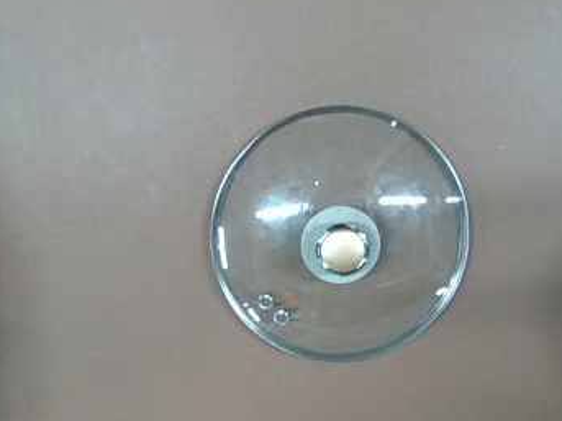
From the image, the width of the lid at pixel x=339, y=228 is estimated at 23.9 cm.
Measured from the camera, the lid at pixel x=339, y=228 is 54.3 cm away.
